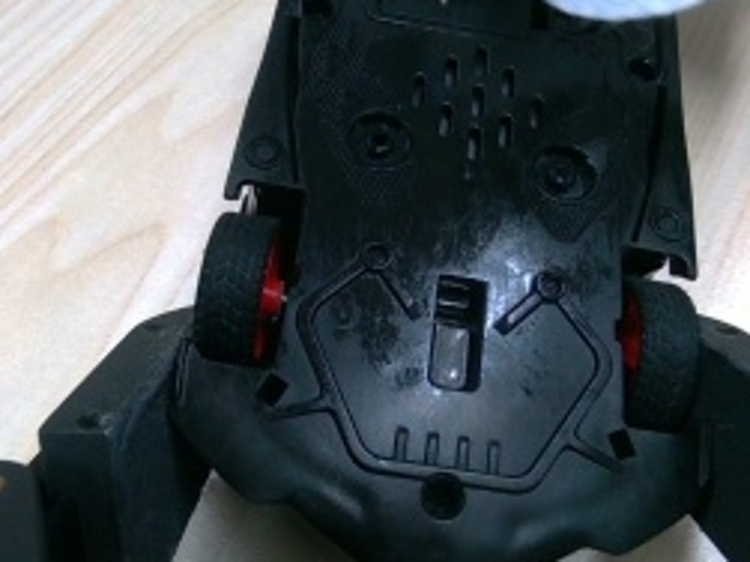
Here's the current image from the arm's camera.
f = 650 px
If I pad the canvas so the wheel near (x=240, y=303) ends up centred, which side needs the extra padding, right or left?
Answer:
left
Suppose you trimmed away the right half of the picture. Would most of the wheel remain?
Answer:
yes
